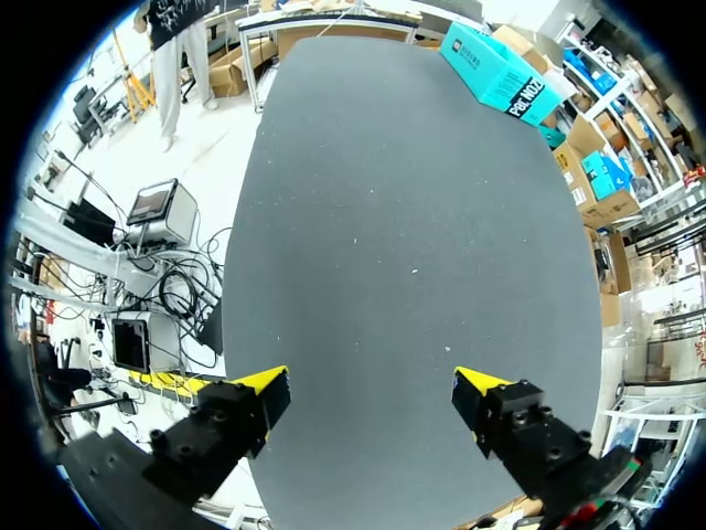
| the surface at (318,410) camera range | 21.4 cm |
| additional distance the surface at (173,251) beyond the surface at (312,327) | 53.2 cm |
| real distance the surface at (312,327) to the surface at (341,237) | 10.3 cm |
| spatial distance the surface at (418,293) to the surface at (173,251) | 106.8 cm |
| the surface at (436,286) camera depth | 26.2 cm |
